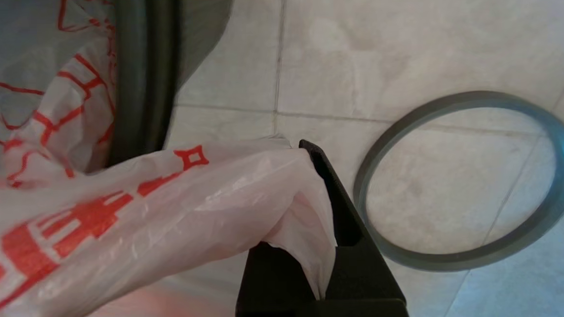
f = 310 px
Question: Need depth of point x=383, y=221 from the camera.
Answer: around 42.8 centimeters

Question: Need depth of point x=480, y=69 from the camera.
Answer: around 32.7 centimeters

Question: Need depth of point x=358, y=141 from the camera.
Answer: around 37.2 centimeters

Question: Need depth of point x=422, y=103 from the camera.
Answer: around 34.7 centimeters

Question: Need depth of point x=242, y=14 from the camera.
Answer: around 30.9 centimeters

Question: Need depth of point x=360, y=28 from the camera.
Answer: around 31.2 centimeters

